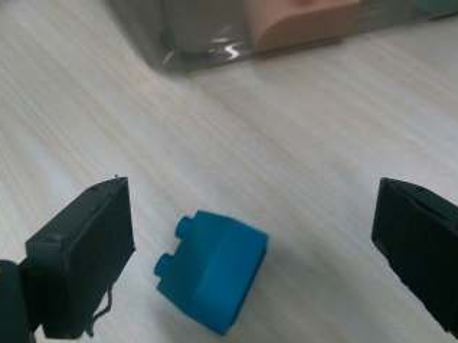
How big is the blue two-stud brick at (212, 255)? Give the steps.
Physical span ≈ 3.1 cm
Edges: (184, 313), (231, 219)
Apparent span = √((231 − 184)² + (313 − 219)²) = 105 px
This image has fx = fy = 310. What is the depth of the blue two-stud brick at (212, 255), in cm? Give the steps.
Depth = focal length × physical span / apparent span = 310 × 3.1 / 105 = 9.2 cm
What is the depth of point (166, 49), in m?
0.165
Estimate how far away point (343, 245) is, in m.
0.123
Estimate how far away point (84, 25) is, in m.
0.182
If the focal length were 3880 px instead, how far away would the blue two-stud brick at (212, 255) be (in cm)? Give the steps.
Depth = focal length × physical span / apparent span = 3880 × 3.1 / 105 = 114.6 cm
